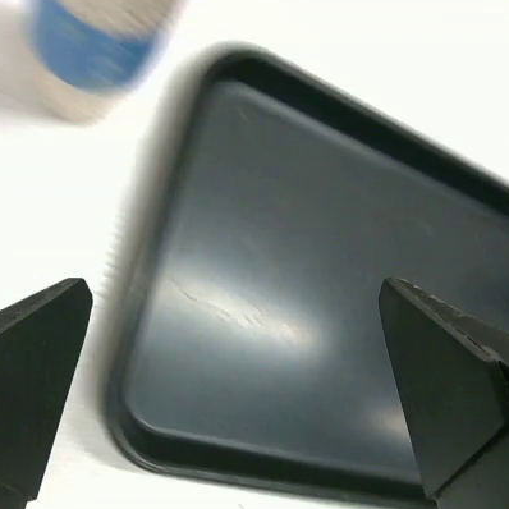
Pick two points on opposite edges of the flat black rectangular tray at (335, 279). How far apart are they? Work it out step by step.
Actual size ≈ 24.1 cm
Edges: (283, 490), (413, 134)
Size in pixels = √((413 − 283)² + (490 − 134)²) = 379 px
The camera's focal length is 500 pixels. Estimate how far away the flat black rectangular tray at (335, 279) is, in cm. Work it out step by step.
Distance = focal length × actual size / size in pixels = 500 × 24.1 / 379 = 31.8 cm
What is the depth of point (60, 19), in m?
0.190
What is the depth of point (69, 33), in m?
0.195
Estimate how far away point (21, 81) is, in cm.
26.0
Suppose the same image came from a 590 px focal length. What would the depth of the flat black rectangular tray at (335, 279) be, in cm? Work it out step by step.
Distance = focal length × actual size / size in pixels = 590 × 24.1 / 379 = 37.5 cm
